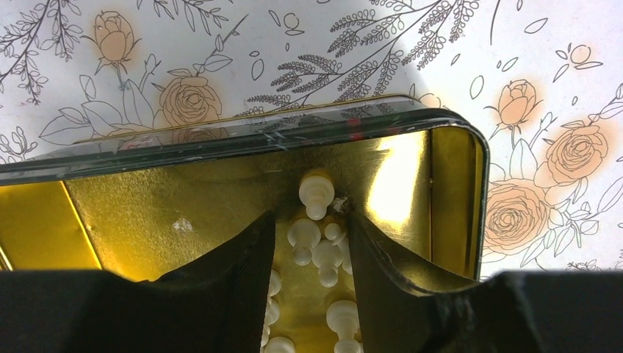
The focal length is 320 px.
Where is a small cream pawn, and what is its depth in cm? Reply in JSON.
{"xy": [325, 253], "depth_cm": 15.0}
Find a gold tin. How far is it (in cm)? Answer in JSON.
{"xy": [124, 204], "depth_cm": 15.1}
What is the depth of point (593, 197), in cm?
15.2
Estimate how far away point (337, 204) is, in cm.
15.0
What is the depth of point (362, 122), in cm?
9.2
